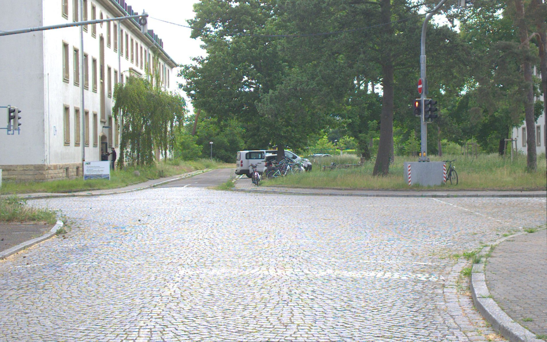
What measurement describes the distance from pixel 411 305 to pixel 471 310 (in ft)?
2.05

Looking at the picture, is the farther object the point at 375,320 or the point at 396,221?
the point at 396,221

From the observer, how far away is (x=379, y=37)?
42.0 metres

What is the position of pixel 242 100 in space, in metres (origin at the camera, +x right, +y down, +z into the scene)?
(-1.70, -3.86, 56.85)

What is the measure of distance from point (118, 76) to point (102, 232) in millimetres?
50514

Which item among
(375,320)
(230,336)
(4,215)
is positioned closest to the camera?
(230,336)

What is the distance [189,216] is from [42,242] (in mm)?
6855

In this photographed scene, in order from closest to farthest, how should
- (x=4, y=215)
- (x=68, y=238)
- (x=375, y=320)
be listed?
(x=375, y=320) < (x=68, y=238) < (x=4, y=215)

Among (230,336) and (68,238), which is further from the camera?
(68,238)

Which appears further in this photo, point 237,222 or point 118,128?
point 118,128

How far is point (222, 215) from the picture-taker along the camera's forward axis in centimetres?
2405

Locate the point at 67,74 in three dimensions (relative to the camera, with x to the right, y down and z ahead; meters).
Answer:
(-10.86, -4.92, 51.89)

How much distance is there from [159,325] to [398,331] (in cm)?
214

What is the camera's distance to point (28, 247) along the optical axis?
54.4 feet

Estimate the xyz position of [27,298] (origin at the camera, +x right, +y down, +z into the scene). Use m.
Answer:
(-2.66, 1.42, 10.64)

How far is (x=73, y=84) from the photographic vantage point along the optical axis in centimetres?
5346

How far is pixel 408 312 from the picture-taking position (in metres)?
9.72

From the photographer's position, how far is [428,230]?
19.2 m

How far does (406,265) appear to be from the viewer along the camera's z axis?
13599mm

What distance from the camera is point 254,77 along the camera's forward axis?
5546 centimetres

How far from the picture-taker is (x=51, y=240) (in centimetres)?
1787

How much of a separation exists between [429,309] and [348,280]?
2174mm

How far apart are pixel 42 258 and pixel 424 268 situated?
5.93 m
